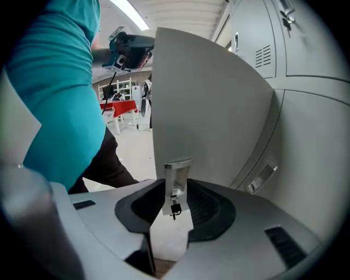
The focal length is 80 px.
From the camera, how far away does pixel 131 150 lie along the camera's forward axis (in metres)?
1.464

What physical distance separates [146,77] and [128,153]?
4.997 meters

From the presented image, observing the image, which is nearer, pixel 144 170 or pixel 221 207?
pixel 221 207

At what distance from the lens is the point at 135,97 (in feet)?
13.936

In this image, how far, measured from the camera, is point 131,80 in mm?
4245

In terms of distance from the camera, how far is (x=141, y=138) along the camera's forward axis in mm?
1812

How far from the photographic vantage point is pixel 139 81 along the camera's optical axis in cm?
428.7

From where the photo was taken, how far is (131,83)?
170.00 inches

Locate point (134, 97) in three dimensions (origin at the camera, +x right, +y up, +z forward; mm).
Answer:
(-2438, 2449, 4251)

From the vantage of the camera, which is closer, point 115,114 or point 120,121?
point 115,114

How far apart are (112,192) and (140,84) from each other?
5955 mm

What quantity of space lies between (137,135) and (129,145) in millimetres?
412

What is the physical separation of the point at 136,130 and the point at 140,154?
3.150 ft

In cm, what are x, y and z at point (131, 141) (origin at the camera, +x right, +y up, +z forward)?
(-100.4, -3.8, 169.3)

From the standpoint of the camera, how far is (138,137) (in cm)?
183.9

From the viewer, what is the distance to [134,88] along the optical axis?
4072mm

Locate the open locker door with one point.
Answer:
(208,110)

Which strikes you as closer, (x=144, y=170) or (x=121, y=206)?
(x=121, y=206)
